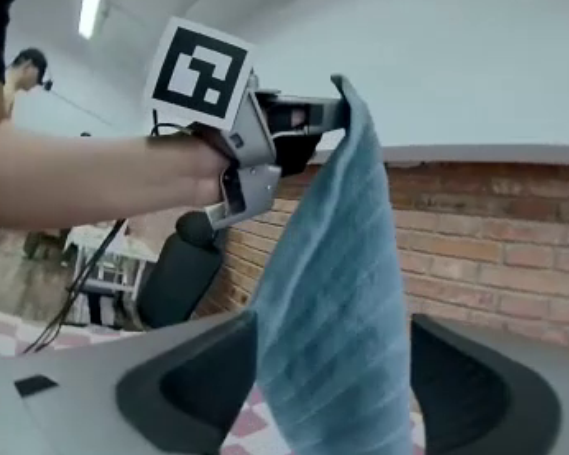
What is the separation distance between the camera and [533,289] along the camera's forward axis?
1.265ft

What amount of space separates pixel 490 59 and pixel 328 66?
61.3 cm

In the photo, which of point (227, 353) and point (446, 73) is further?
point (446, 73)

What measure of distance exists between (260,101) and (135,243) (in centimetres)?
225.8

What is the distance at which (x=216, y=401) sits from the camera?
7.3 centimetres

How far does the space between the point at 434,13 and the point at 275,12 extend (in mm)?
1386

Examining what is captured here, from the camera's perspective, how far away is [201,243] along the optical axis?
3.919ft

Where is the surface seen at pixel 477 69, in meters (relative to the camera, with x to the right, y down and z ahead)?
(0.490, -0.406, 0.438)

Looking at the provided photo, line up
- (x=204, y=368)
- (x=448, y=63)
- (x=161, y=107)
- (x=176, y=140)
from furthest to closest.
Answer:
(x=448, y=63), (x=176, y=140), (x=161, y=107), (x=204, y=368)

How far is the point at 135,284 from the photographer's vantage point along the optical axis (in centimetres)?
168.1

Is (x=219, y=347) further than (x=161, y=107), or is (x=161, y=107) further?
(x=161, y=107)

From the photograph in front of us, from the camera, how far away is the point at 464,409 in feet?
0.177

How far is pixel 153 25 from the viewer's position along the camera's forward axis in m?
2.471

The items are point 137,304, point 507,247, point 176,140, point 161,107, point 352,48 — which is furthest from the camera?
point 137,304

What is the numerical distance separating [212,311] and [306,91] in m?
1.078

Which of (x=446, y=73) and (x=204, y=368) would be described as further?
(x=446, y=73)

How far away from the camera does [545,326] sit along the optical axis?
13.82 inches

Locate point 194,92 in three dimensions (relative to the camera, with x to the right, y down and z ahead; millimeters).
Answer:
(-64, -89, 154)

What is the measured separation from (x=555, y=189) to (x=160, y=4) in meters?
3.667

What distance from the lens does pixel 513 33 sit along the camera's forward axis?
0.365 metres

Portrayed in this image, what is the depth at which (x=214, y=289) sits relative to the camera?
48.17 inches

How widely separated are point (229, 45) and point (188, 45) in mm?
28

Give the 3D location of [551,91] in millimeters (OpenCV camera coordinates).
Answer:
(585, -294, 301)
